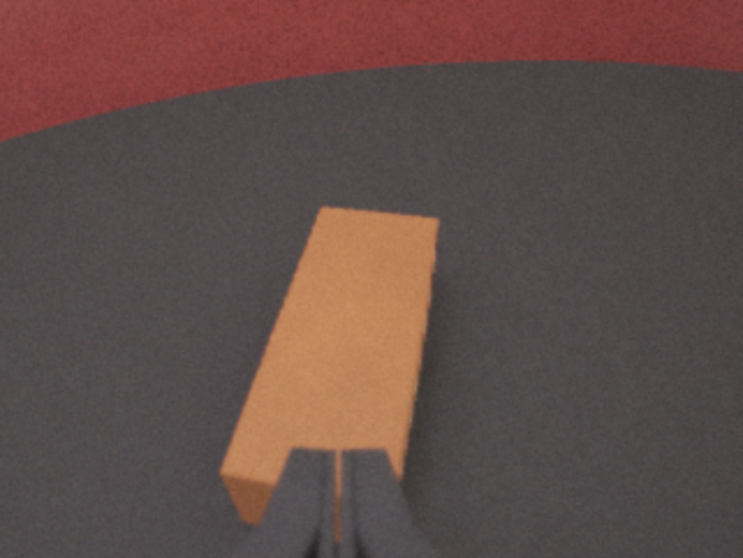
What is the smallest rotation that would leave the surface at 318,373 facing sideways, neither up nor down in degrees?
approximately 90°
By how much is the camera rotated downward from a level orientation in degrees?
approximately 43°
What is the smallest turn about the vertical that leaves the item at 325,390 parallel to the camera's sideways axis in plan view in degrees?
approximately 80°
